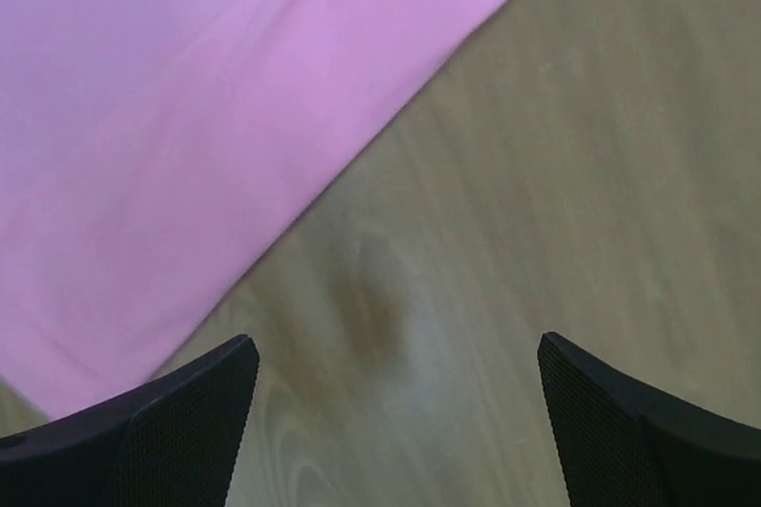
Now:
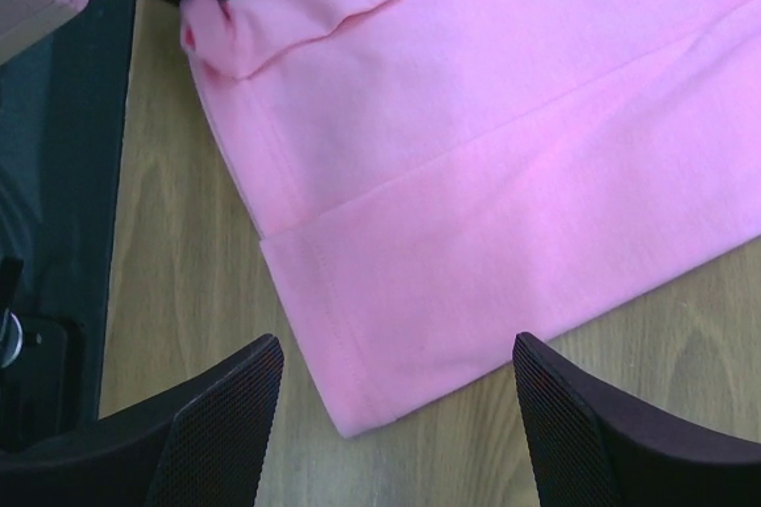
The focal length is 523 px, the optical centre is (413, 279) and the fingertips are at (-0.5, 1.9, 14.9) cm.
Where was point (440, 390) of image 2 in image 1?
[160, 359]
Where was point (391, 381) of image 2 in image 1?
[113, 368]
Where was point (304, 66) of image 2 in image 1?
out of view
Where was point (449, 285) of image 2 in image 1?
[132, 262]
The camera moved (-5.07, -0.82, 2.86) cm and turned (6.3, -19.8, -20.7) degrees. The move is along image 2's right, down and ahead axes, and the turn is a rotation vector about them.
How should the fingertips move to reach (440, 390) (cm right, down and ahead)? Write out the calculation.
In image 1: (160, 359)
Lens distortion: small
Corrected for the turn = (160, 359) rotated by (-6.3, 19.8, 20.7) degrees = (332, 351)
Shift in x = 332 - 440 = -108 px
Pixels from centre = 332 - 413 = -81 px
Depth = (focal length · move right - pixels from centre · move ahead) / shift = (523 · (-5.07) - (-81) · 2.86) / (-108) = (-2651.61 - (-231.66)) / (-108) = -2419.95 / (-108) = 22.4 cm
Right of the camera = (x - centre x) · depth / focal length = (440 - 413) · 22.4 / 523 = 1.2 cm
Down from the camera = (y - centre y) · depth / focal length = (390 - 279) · 22.4 / 523 = 4.8 cm
Offset = (right, down, depth) - fingertips = (1.2, 4.8, 22.4) - (-0.5, 1.9, 14.9) = (1.7, 2.9, 7.5) cm
If I closed now, would that point be between the fingertips? no
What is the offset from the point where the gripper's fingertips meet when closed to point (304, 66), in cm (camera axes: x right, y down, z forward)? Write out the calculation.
In image 1: out of view, so can't triangulate
Estimated depth ≈ 23.4 cm
Right of the camera = (x - centre x) · depth / focal length = (304 - 413) · 23.4 / 523 = -4.9 cm
Down from the camera = (y - centre y) · depth / focal length = (66 - 279) · 23.4 / 523 = -9.5 cm
Offset = (right, down, depth) - fingertips = (-4.9, -9.5, 23.4) - (-0.5, 1.9, 14.9) = (-4.4, -11.4, 8.5) cm
If I closed now, would that point be between the fingertips? no
